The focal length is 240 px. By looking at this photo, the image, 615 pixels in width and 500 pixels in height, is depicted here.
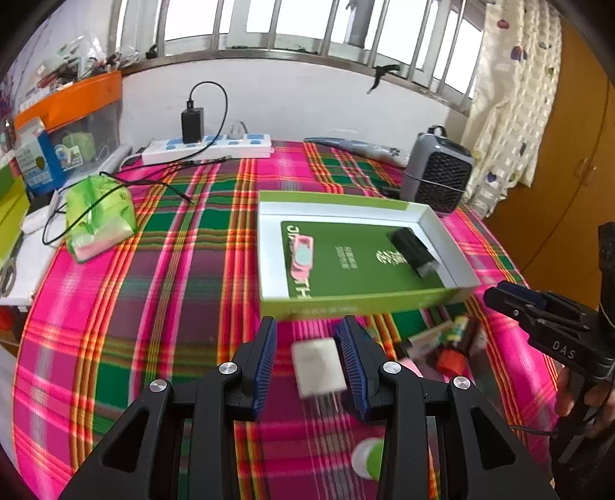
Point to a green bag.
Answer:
(100, 217)

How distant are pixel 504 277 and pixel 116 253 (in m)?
0.55

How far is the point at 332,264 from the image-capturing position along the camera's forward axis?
24.4 cm

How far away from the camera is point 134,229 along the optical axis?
225mm

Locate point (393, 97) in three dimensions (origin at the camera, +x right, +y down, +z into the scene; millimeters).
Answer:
(256, -485, 540)

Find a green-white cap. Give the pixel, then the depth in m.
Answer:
[372,459], 0.118 m

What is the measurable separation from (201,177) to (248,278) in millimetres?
216

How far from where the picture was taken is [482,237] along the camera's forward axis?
35.9cm

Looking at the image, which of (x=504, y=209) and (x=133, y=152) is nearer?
(x=133, y=152)

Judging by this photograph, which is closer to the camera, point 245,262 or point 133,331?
point 133,331

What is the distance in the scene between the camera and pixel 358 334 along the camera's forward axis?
9.8 cm

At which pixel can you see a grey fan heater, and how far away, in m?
(437, 173), 0.294 m

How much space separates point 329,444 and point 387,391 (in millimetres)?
106

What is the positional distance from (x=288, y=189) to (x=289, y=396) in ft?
0.86

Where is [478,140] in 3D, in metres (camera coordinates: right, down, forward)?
(0.508, -0.357, 0.493)

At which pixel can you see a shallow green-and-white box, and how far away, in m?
[361, 304], 0.189 m

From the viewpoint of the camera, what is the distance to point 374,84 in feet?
1.64

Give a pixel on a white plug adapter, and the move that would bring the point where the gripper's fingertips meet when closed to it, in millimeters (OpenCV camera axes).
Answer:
[318,367], offset (9, 39, 22)

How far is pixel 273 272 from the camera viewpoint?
0.22 metres

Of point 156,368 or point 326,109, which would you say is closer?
point 156,368

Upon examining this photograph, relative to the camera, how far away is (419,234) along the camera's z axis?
31.1 centimetres

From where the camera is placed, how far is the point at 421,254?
0.25 meters

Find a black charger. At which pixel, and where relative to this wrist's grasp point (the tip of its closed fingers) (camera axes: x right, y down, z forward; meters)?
[192, 125], offset (-0.206, -0.280, 0.210)
